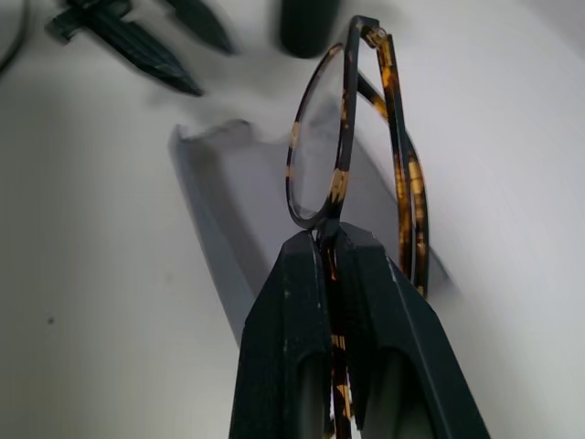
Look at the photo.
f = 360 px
Input: What's the depth to pixel (370, 245) in inches?
Output: Close to 3.0 inches.
Input: camera distance: pixel (303, 277) less than pixel (184, 226)? Answer yes or no.
Output: Yes
Input: I want to know how far pixel (350, 296) is from the camera. Use inches.
Output: Approximately 2.7 inches.
Input: What's the camera depth reading for pixel (239, 155) in inches?
Output: It's 9.9 inches away.
Input: From the camera, how far is pixel (292, 58) in inches?
Output: I'd say 12.4 inches.
Input: Between pixel (239, 155) and pixel (303, 277), what's the distance in inches?
Output: 7.6 inches or so.
